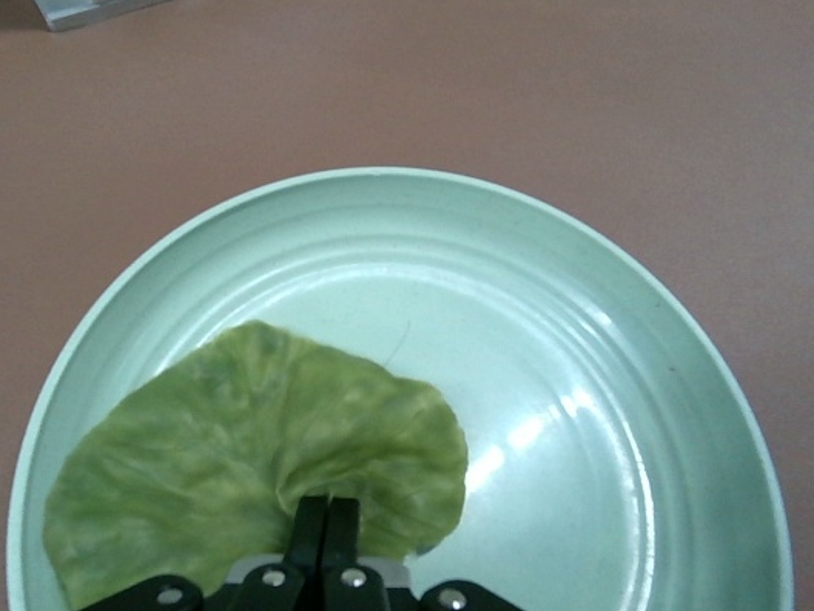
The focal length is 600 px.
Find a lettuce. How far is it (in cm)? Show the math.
Position in the image: (187, 482)
Endpoints: (50, 490), (454, 416)
Size in the image = sqrt((454 - 50)^2 + (490 - 416)^2) = 411 px
Real size ≈ 10.7 cm
Depth = focal length * real size / size in the image = 600 * 10.7 / 411 = 15.6 cm
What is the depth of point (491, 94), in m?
0.259
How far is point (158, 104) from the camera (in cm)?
24.4
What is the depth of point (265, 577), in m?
0.118
